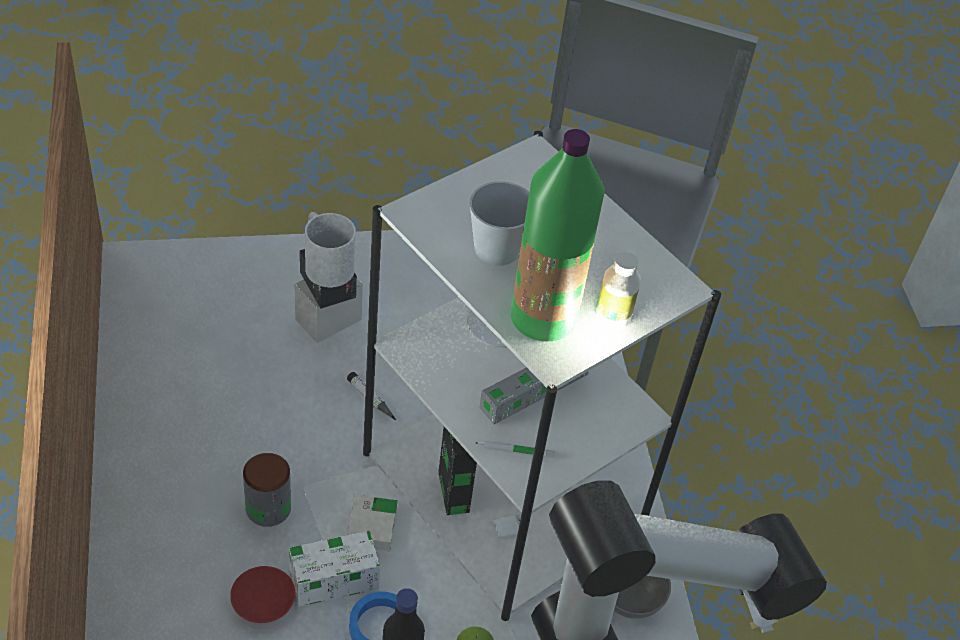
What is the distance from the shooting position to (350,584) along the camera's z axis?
84.86 inches

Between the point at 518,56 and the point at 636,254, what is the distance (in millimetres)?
2389

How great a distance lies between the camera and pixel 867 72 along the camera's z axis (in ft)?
14.055

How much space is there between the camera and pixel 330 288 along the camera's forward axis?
2.406m

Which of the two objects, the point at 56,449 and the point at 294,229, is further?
the point at 294,229

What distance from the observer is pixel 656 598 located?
87.04 inches

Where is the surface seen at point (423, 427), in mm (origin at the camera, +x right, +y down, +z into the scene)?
(-98, 186, 2397)

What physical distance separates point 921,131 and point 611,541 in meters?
2.816

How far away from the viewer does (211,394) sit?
2416 millimetres

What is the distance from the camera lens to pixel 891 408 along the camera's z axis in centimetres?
341.3

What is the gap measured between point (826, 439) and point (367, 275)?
1.314m

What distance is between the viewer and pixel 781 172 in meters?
3.947

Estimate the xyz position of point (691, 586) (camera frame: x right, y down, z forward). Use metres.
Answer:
(0.463, 0.583, 3.034)

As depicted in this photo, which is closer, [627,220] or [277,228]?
[627,220]

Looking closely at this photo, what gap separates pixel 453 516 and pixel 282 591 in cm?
30.6

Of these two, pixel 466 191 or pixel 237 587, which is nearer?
pixel 466 191

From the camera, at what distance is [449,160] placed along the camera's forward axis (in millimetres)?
3859
